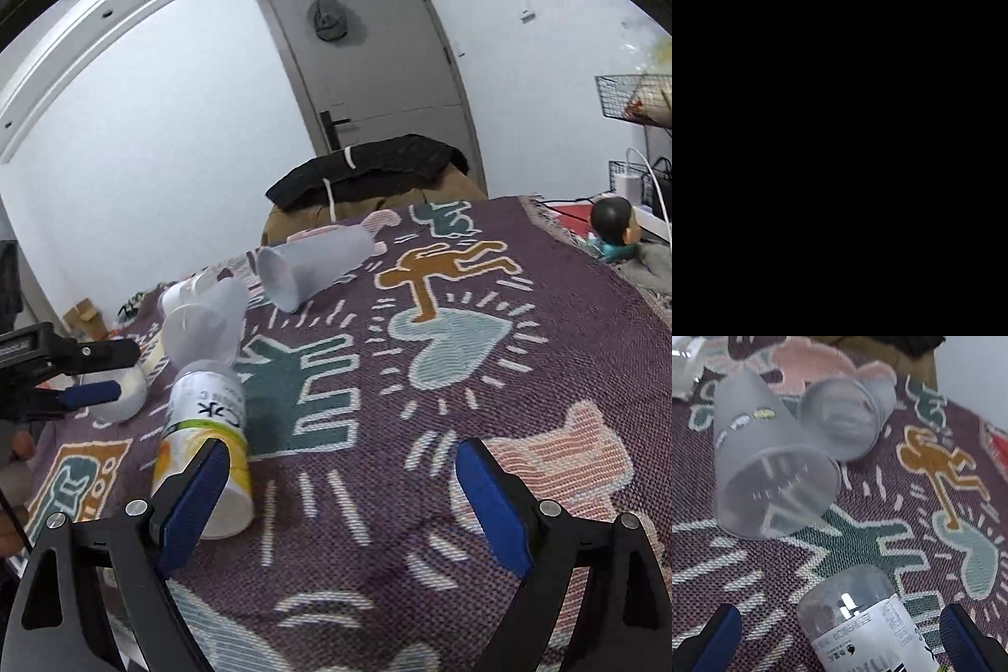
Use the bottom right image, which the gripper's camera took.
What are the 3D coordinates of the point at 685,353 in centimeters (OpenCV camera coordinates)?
(-14.2, -14.2, 22.3)

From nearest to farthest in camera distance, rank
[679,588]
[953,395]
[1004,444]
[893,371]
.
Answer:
[679,588], [893,371], [1004,444], [953,395]

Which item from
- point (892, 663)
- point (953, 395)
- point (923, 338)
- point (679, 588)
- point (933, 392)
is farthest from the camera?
point (953, 395)

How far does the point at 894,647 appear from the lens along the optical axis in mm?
138

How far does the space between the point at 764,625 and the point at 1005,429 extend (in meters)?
1.048

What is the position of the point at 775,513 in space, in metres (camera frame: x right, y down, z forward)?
(-0.044, 0.006, 0.202)

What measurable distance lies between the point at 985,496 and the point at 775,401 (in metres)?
0.342

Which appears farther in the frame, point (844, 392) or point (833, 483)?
point (844, 392)

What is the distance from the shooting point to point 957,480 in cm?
40.0

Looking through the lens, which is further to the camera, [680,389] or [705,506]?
[680,389]

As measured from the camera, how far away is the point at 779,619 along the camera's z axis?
18.1 centimetres

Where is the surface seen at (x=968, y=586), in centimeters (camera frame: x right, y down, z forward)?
(13.2, 8.4, 27.7)

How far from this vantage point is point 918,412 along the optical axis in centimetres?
48.6

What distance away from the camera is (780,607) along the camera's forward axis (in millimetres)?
187

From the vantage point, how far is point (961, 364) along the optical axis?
110.8 centimetres

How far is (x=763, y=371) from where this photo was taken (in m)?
0.362

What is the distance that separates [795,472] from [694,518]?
0.087 m

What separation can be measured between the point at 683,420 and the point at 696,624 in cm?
19.3

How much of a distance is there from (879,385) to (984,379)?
920mm

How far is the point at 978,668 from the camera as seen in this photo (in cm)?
7.1

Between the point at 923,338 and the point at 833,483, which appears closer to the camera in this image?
the point at 833,483

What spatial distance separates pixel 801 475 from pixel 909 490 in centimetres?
18.1

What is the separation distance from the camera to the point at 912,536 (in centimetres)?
28.4
